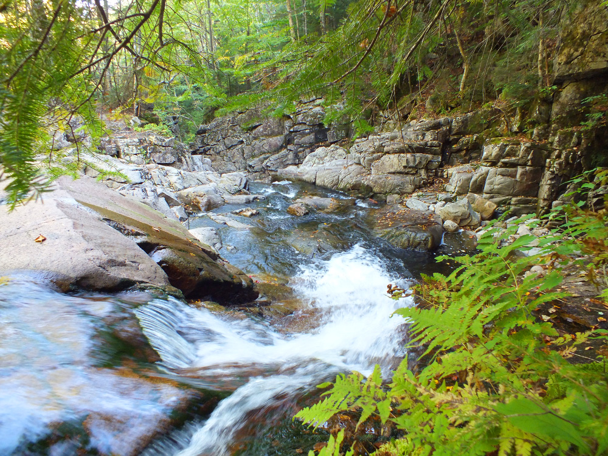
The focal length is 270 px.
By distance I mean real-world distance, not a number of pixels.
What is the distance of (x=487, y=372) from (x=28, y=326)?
10.8 ft

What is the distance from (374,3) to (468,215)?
9.30m

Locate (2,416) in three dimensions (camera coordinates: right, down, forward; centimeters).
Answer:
(-160, 100, 145)

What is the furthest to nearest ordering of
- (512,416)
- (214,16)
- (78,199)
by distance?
(78,199) > (214,16) > (512,416)

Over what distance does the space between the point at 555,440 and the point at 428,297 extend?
1952 millimetres

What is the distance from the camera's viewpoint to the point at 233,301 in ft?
16.7

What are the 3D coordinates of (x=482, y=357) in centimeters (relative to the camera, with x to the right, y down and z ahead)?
(87, 63, 132)

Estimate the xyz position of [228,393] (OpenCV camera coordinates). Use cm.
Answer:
(-64, 142, 233)

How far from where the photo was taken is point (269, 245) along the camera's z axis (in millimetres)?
8859

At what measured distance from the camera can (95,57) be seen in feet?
5.22

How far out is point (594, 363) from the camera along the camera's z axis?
4.48 feet

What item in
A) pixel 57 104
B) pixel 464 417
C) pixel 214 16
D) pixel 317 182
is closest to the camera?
pixel 464 417

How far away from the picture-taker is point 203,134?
27281 millimetres

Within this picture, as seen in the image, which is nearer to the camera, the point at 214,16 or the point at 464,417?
the point at 464,417

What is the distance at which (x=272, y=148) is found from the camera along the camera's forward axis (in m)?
23.5

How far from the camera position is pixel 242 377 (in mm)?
2734

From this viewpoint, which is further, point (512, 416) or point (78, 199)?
point (78, 199)

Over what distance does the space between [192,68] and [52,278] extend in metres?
2.98

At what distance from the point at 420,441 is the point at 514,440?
386mm

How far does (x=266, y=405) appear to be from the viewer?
7.37 ft

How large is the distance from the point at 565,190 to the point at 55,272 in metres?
12.0

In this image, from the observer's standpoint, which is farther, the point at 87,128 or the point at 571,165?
the point at 571,165

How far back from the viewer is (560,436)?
751 mm
